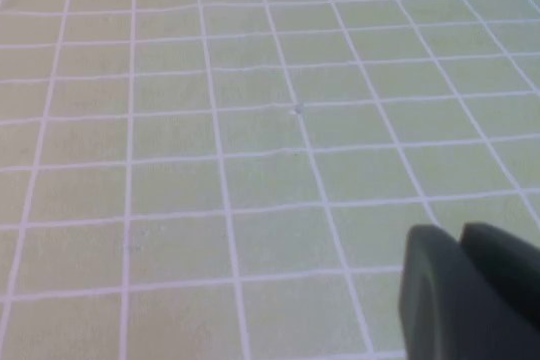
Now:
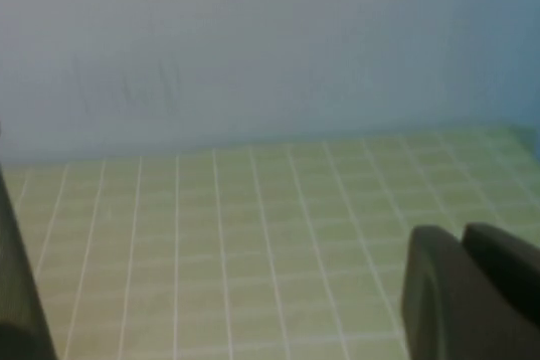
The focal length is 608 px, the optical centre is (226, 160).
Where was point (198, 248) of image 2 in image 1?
out of view
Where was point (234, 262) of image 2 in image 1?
out of view
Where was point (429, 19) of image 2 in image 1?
out of view
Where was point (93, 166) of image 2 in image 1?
out of view
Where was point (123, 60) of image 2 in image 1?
out of view
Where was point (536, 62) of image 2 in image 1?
out of view
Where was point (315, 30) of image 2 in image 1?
out of view
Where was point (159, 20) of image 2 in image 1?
out of view
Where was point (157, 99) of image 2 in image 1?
out of view
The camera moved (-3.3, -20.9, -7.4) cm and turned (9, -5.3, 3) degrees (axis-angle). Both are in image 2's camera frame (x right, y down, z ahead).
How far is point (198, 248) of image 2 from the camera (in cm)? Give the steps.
Match in image 1: out of view, so can't triangulate
Depth ≈ 65.5 cm
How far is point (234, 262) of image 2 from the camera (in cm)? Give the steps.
Match in image 1: out of view, so can't triangulate
Depth ≈ 63.1 cm
